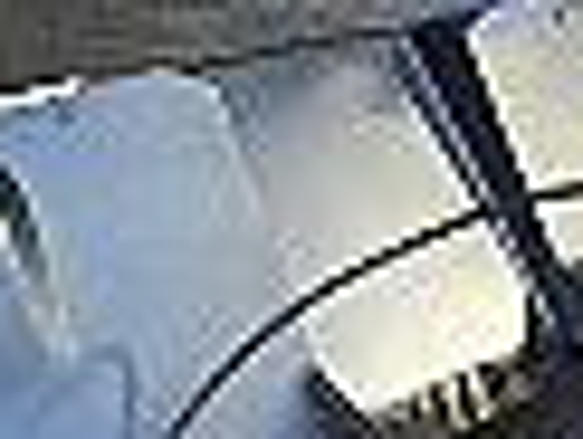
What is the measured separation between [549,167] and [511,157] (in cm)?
3.1

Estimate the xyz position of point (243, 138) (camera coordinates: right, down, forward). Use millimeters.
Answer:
(-31, -53, 559)

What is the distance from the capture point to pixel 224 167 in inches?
19.75

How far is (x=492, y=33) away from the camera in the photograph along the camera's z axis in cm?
61.6

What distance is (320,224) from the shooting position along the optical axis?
55.8cm

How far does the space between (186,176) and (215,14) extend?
35.8 centimetres

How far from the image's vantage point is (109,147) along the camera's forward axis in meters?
0.477

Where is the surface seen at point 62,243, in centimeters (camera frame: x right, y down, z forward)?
(-12.1, 1.3, 45.2)

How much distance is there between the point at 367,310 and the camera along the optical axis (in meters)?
0.548

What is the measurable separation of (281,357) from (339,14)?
0.476m

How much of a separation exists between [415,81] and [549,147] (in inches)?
4.28

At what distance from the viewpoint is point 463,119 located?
62.2cm

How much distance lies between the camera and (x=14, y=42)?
733 mm

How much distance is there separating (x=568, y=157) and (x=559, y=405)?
21.1 centimetres

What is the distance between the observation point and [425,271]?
1.884 ft

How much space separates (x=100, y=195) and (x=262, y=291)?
0.345 feet

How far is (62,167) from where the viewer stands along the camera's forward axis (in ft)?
1.523

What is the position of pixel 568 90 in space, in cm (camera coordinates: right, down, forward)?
(20.4, -9.5, 63.2)
